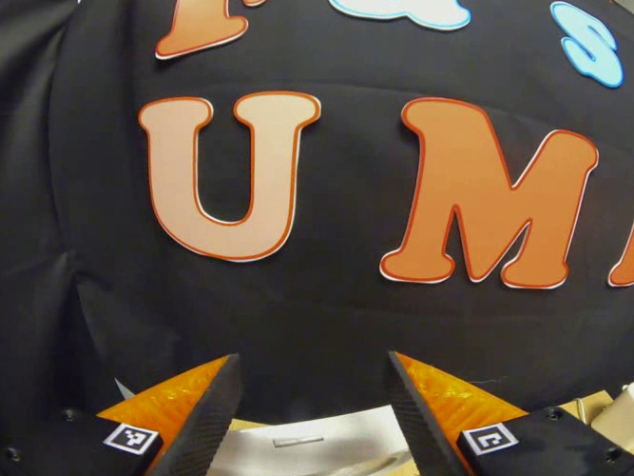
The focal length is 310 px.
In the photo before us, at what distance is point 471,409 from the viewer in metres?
0.085

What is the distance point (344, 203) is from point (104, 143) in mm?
484

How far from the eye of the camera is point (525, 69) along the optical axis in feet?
1.037

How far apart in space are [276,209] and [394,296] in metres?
0.234

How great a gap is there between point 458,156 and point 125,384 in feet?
3.424

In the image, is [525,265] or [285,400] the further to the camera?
[285,400]

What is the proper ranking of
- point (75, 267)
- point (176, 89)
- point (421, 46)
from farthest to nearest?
point (75, 267) → point (176, 89) → point (421, 46)

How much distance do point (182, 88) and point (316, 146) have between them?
25.0 centimetres

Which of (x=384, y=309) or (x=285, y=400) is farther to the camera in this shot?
(x=285, y=400)

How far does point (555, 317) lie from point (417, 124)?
0.474 metres

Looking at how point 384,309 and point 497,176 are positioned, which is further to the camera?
point 384,309

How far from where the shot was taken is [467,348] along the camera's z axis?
46.8 centimetres

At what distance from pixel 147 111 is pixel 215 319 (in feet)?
1.455

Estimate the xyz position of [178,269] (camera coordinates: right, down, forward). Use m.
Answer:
(-0.257, 0.067, 0.519)

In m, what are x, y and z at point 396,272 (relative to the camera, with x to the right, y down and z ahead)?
(0.118, 0.058, 0.436)

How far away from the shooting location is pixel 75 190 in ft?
1.604

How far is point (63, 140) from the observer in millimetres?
446

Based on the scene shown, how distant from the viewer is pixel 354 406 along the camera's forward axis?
22.04 inches

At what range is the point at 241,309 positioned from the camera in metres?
0.508

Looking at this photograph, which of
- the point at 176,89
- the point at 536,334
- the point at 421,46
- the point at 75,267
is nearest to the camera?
the point at 421,46

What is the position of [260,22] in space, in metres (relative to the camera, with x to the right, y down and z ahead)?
(-0.085, -0.374, 0.349)

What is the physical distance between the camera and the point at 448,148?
0.371m

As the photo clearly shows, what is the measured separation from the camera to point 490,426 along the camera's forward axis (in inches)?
2.59
